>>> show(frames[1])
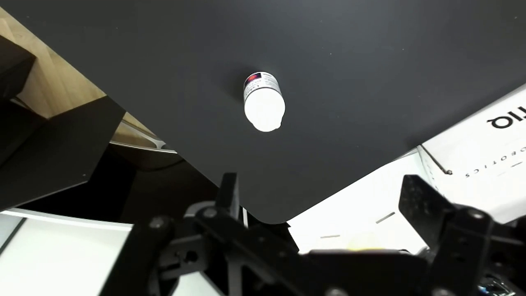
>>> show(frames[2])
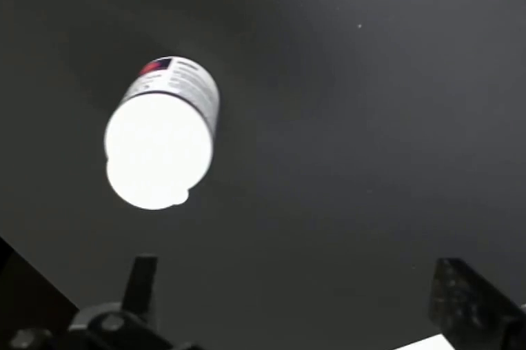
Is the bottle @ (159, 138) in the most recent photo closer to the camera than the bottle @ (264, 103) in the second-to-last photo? yes
